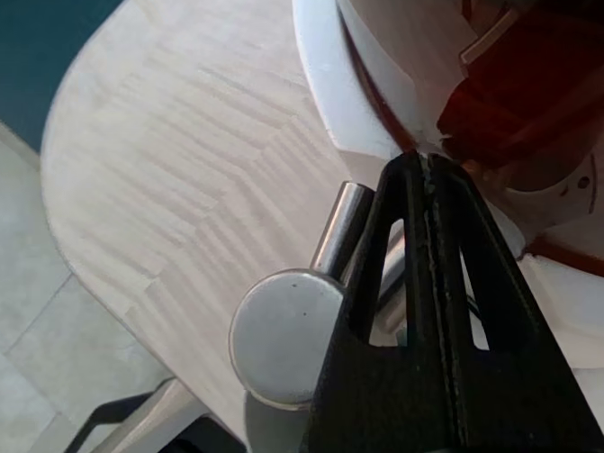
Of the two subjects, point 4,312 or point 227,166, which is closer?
point 227,166

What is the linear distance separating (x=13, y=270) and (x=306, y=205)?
1269 mm

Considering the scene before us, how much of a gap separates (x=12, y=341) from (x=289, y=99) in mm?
1235

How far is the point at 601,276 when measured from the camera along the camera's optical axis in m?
0.12

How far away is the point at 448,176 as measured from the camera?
4.47 inches

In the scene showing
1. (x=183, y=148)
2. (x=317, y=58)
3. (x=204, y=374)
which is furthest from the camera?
(x=183, y=148)

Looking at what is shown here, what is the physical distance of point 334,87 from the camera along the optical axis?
5.58 inches

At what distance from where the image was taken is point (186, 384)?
1.283 feet

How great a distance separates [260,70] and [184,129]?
2.83 inches

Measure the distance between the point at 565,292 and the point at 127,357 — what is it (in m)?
1.28

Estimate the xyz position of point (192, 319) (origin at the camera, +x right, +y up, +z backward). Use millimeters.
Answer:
(-72, -61, -402)

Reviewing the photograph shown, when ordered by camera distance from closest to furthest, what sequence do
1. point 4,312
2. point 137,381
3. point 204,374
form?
point 204,374 → point 137,381 → point 4,312

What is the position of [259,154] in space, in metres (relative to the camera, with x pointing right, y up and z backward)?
(-0.029, 0.052, -0.420)

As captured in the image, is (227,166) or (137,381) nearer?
(227,166)

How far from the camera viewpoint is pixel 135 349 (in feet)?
4.24

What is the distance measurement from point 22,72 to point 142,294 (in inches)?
25.75

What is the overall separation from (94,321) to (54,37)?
0.67 meters

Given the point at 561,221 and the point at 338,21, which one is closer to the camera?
the point at 561,221

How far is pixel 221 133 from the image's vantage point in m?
0.43

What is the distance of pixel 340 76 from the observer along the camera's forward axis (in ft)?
0.47

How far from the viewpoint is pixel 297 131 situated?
1.364ft

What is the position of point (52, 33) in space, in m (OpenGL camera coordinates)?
(-0.379, 0.296, -0.923)

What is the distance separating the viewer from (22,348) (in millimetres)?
1403
